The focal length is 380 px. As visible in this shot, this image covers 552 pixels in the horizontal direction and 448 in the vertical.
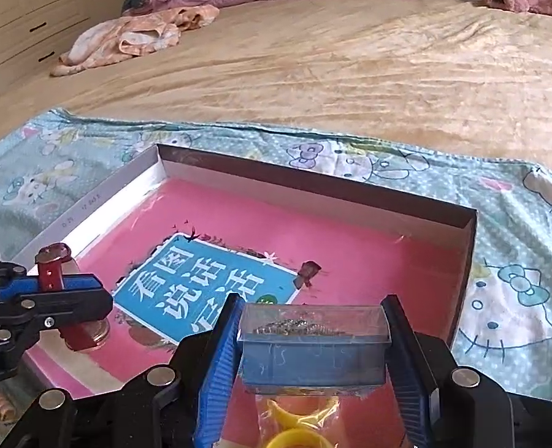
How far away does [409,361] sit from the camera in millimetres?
84

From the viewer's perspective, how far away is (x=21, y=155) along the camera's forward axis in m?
0.505

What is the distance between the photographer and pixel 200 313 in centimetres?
23.8

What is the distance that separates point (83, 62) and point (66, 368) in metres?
1.015

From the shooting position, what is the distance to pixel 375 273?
0.803ft

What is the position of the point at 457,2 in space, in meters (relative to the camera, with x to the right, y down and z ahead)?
(0.594, -0.745, 0.995)

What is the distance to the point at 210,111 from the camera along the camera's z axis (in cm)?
48.8

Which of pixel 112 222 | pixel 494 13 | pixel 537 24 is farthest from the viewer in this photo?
pixel 494 13

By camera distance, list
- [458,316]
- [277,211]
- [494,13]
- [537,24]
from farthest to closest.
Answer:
[494,13] → [537,24] → [277,211] → [458,316]

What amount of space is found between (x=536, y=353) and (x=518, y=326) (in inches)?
0.87

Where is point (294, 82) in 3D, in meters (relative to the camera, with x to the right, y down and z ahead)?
(0.025, -0.209, 0.530)

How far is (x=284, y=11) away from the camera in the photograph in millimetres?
1040

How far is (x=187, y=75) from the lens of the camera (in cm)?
64.3

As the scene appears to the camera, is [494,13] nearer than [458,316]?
No

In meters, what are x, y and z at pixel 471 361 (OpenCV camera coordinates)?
(0.109, 0.080, 0.184)

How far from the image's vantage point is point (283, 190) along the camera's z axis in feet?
1.000

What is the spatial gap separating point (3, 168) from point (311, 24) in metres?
0.750

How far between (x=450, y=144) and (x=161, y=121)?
0.363 metres

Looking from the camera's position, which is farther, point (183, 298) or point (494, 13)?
point (494, 13)

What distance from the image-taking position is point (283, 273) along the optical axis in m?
0.257

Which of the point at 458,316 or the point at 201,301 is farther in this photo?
the point at 201,301

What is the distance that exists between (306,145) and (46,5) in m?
2.356

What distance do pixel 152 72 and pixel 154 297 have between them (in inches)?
23.64
